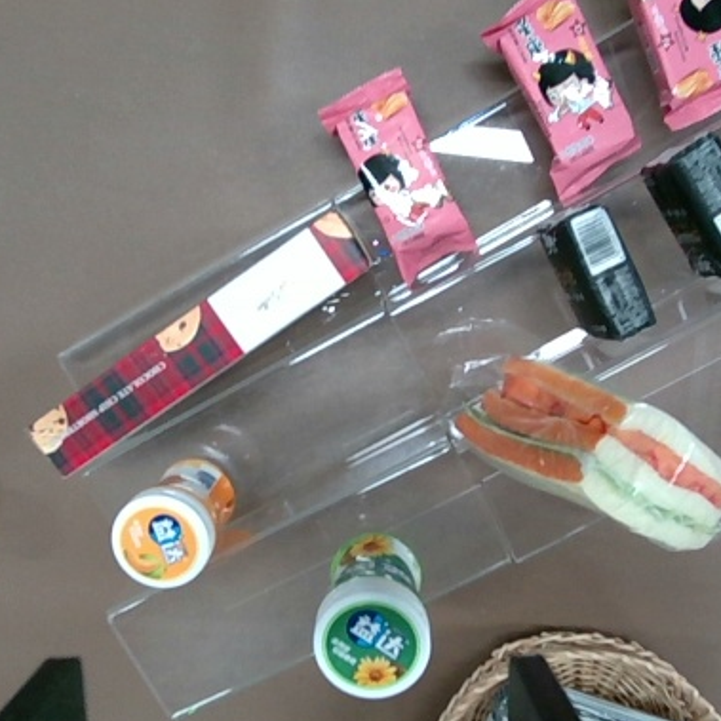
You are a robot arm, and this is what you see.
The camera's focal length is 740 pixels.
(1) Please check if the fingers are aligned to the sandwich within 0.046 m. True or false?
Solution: false
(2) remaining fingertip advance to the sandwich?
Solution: 0.156 m ahead.
